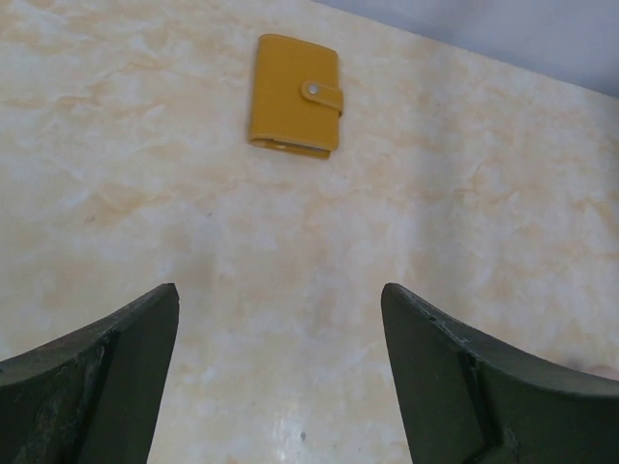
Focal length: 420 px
Q1. Need depth of point x=530, y=228 from the camera.
Options: 423 mm | 650 mm
A1. 423 mm

Q2. How far is point x=98, y=210 from where the picture was taken?
Options: 188 mm | 300 mm
A2. 300 mm

Q3. Report the depth value at point x=493, y=325.
Options: 81 mm | 818 mm | 378 mm | 175 mm
A3. 378 mm

Q4. Let me know the depth of point x=417, y=247.
Options: 376 mm | 174 mm
A4. 376 mm

Q5. I want the one farther from the camera, point x=284, y=275 or point x=90, y=404.
Options: point x=90, y=404 | point x=284, y=275
A5. point x=284, y=275

Q6. What's the depth of point x=241, y=363 in this frame?
Options: 658 mm | 302 mm | 139 mm | 64 mm
A6. 302 mm

Q7. how far apart point x=493, y=325 and point x=90, y=404
Options: 3637 mm | 1693 mm | 788 mm | 367 mm
A7. 367 mm

